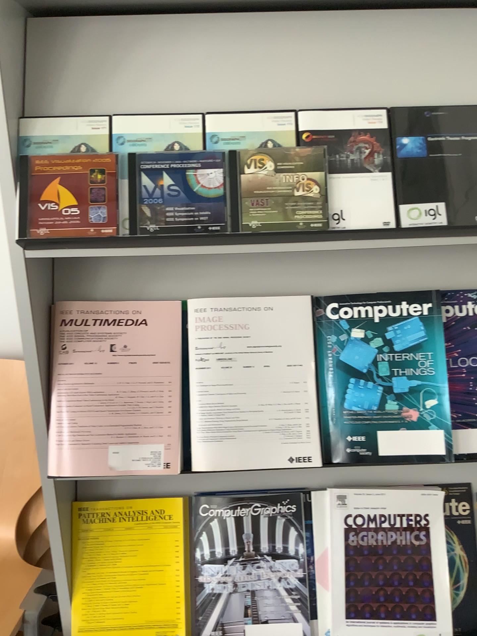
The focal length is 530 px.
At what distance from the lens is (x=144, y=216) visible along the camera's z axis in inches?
29.8

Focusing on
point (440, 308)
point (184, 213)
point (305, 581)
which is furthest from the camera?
point (305, 581)

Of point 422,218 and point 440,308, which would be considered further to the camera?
point 440,308

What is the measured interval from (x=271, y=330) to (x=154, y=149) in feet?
1.10

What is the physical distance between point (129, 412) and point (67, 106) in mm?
480

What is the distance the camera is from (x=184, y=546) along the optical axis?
37.8 inches

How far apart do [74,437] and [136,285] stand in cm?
27

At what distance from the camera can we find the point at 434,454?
2.73 feet

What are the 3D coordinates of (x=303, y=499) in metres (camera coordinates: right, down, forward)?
(0.12, 0.35, 0.97)

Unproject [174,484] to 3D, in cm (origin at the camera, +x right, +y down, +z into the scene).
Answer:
(-12, 33, 100)

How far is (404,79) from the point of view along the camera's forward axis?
2.67 ft

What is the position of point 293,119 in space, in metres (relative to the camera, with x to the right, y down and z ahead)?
(0.08, -0.29, 0.79)

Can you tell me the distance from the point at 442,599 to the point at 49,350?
81 cm

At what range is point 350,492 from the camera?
3.19ft

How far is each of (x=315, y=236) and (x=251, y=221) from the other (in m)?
0.10

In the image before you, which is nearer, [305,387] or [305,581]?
[305,387]

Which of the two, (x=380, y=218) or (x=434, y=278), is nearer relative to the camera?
(x=380, y=218)

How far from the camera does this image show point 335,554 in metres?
0.95

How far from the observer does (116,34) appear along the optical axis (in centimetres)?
82

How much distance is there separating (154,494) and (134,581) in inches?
5.9

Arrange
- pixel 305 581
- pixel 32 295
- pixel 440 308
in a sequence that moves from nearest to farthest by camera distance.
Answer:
pixel 32 295 → pixel 440 308 → pixel 305 581

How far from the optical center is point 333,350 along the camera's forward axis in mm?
875

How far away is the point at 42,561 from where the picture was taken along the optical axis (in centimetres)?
123
